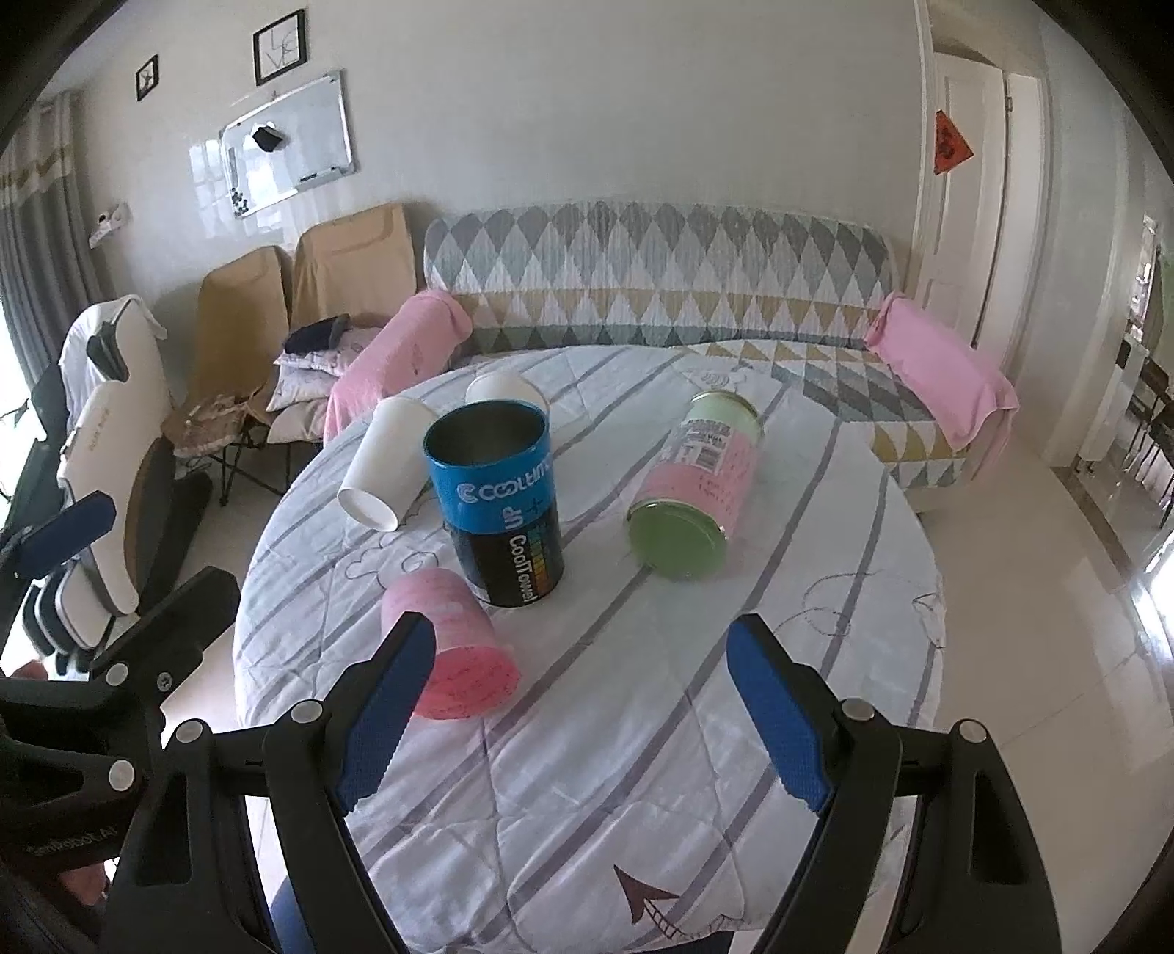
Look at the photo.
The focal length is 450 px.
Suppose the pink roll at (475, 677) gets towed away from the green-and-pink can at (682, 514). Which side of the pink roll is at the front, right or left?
Left.
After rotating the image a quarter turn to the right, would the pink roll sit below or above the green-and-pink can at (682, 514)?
Above.
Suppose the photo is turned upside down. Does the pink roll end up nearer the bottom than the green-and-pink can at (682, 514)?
No.
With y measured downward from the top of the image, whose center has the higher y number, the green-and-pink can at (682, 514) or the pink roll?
The pink roll.
